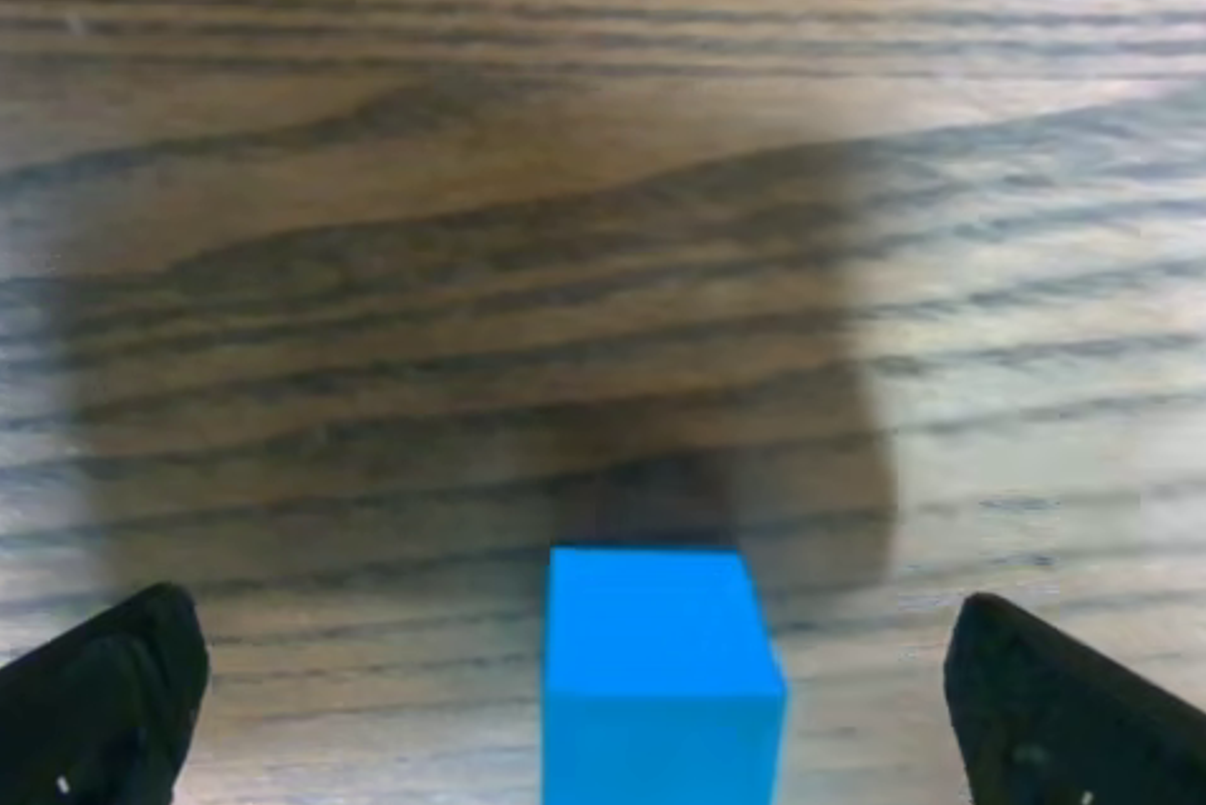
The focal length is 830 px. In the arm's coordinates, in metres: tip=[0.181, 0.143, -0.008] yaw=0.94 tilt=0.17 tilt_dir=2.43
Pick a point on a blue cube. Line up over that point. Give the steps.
Blue cube: pixel (662, 675)
Going straight down, the gripper lands at: (574, 635)
Gap right in the image ≈ 0.009 m
Gap up in the image ≈ 0.003 m
Image right, in the arm's axes = (cos(yaw), sin(yaw)) = (cos(0.94), sin(0.94)) = (0.590, 0.808)
Image up, in the arm's axes = (-sin(yaw), cos(yaw)) = (-0.808, 0.590)
Move = gap right · image right + gap up · image up = 0.009 · (0.590, 0.808) + 0.003 · (-0.808, 0.590) = (0.003, 0.009) m
New position = tip + move = (0.181, 0.143) + (0.003, 0.009) = (0.184, 0.152) m
Distance to move = √(0.003² + 0.009²) = 0.009 m
Lined up before the move (within 0.02 m)? 0.009 < 0.02, so yes
